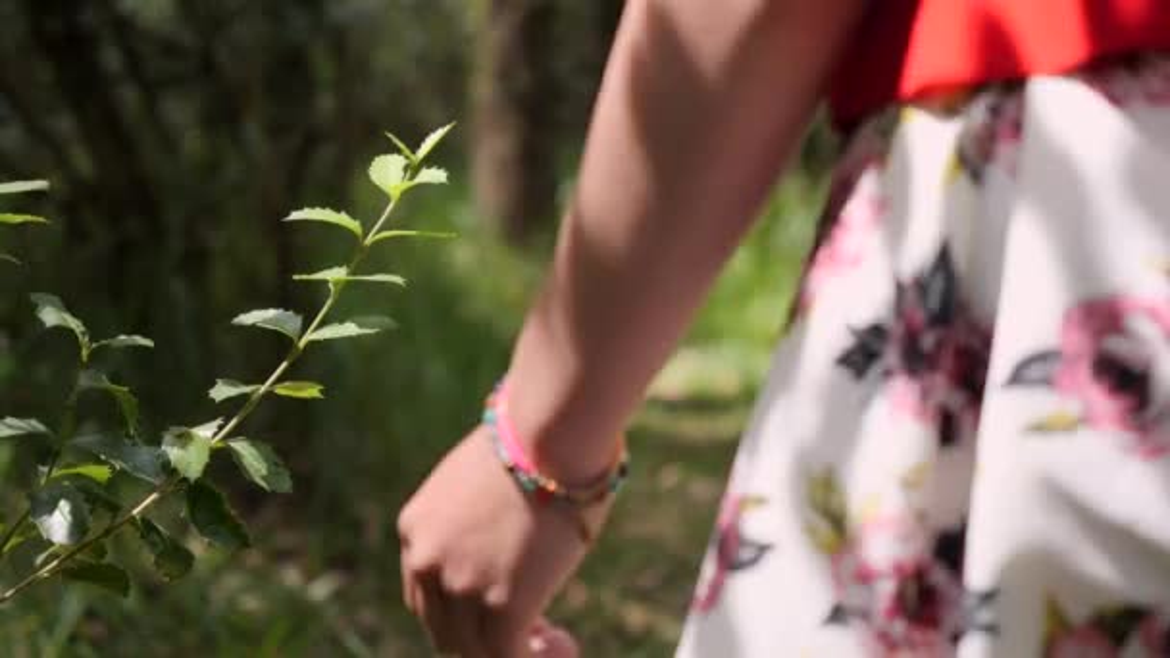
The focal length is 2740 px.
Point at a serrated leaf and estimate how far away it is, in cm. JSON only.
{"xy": [126, 455], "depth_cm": 109.6}
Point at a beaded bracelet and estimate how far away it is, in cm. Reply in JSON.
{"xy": [534, 474], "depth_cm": 108.6}
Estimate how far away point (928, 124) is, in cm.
101.3
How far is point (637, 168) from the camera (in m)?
1.029
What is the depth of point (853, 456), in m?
1.008
